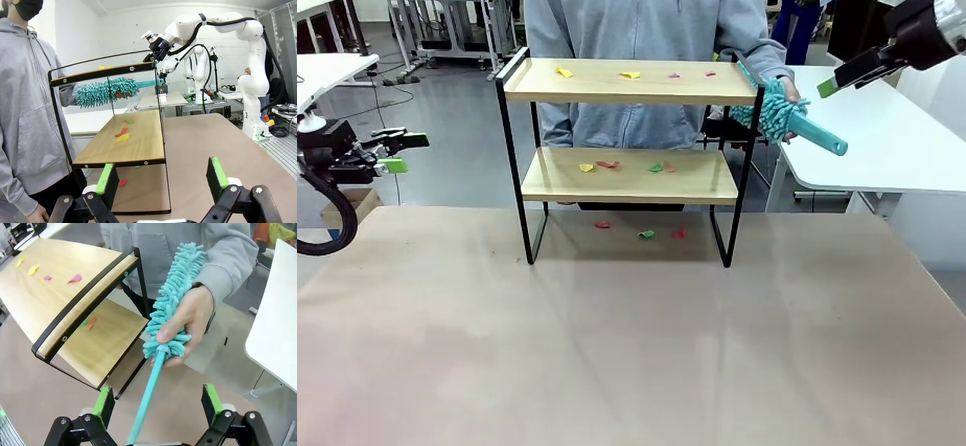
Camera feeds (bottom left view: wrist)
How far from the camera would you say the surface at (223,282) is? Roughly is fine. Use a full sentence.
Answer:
Relative to the camera, the surface at (223,282) sits at a depth of 26cm.
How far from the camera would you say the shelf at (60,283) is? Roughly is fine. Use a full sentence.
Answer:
Relative to the camera, the shelf at (60,283) sits at a depth of 24cm.
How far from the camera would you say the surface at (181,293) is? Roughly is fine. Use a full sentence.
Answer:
Relative to the camera, the surface at (181,293) sits at a depth of 26cm.
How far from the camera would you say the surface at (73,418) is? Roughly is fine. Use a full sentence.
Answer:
Relative to the camera, the surface at (73,418) sits at a depth of 46cm.
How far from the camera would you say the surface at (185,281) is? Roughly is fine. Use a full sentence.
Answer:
Relative to the camera, the surface at (185,281) sits at a depth of 28cm.
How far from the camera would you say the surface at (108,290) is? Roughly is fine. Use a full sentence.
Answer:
Relative to the camera, the surface at (108,290) sits at a depth of 23cm.
